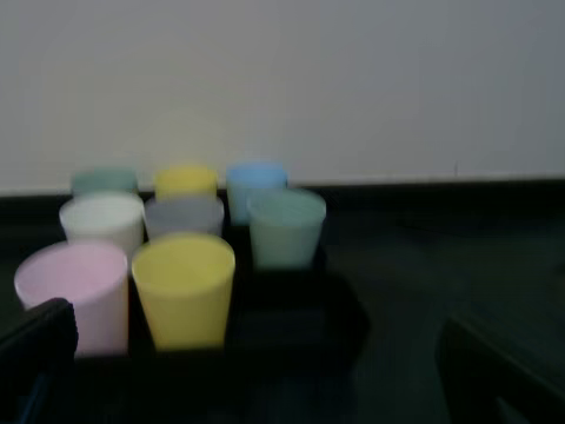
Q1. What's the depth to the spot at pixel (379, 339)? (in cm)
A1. 34.2 cm.

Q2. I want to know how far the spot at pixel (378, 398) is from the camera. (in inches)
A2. 11.3 in.

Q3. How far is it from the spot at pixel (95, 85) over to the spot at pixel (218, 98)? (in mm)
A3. 143 mm.

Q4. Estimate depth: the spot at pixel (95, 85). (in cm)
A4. 41.9 cm.

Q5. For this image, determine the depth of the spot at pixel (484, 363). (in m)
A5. 0.076 m.

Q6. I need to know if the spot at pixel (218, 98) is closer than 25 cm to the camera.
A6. No.

